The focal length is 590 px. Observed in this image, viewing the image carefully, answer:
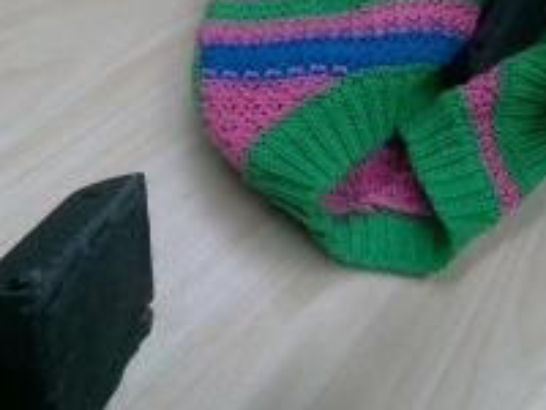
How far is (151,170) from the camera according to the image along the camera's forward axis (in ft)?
0.596

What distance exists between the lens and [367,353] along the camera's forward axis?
0.515ft

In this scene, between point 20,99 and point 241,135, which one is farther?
point 20,99

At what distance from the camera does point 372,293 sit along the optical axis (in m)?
0.167

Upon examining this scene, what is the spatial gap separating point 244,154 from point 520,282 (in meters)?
0.092

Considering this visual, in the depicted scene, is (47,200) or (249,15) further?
(249,15)

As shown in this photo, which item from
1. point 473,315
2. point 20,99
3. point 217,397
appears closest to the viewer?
point 217,397

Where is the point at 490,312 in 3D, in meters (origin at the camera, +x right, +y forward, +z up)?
(0.063, 0.169, -0.031)

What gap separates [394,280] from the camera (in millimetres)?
171

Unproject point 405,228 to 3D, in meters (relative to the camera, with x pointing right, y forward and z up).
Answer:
(0.040, 0.175, -0.007)

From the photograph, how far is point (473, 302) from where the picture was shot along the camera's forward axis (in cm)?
17.0

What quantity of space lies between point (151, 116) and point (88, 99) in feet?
0.069

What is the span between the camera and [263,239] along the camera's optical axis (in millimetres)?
173

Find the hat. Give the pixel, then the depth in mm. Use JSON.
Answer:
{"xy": [350, 50], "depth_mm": 173}

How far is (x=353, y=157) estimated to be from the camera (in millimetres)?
166

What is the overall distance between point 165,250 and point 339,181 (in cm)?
5.3

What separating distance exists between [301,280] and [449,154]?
2.22 inches

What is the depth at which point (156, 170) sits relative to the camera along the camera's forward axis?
18.2cm
